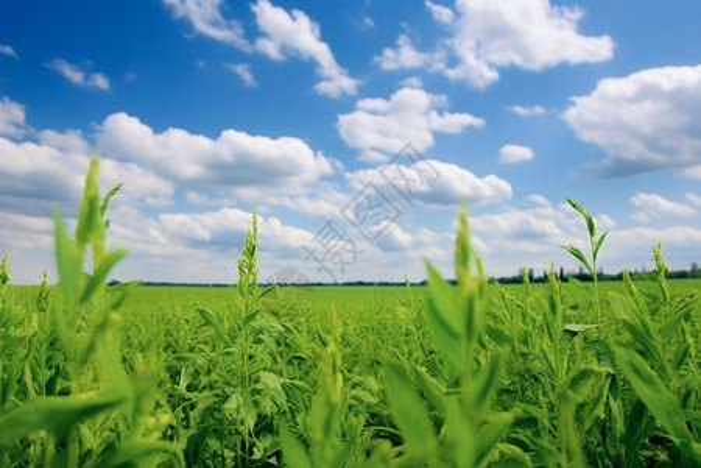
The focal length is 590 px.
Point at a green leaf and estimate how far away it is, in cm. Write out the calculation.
Position in the image: (444, 319)
Endpoints: (430, 264), (457, 370)
Apparent size = √((457 - 430)² + (370 - 264)²) = 109 px
Real size ≈ 10.0 cm
Distance from the camera = focal length × real size / apparent size = 590 × 10.0 / 109 = 54.1 cm
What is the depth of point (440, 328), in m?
0.545
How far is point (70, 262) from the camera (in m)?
0.537
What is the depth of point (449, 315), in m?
0.533
